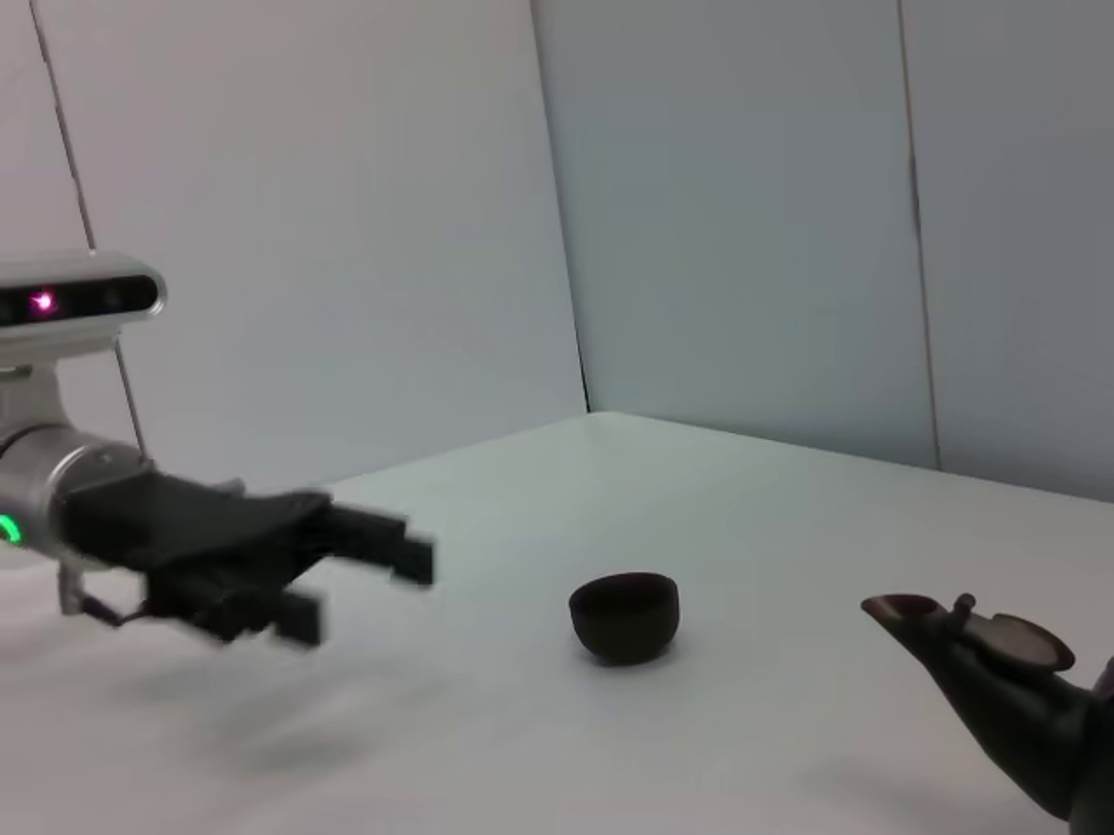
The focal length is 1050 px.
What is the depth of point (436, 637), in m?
0.537
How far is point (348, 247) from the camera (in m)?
0.870
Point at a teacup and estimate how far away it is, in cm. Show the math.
Pixel: (625, 616)
Edge pixels: (571, 619), (679, 619)
Size in pixels = 679 − 571 = 108 px
Actual size ≈ 4.9 cm
Distance = focal length × actual size ÷ size in pixels = 1050 × 4.9 ÷ 108 = 47.6 cm
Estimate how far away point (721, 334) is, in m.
0.853
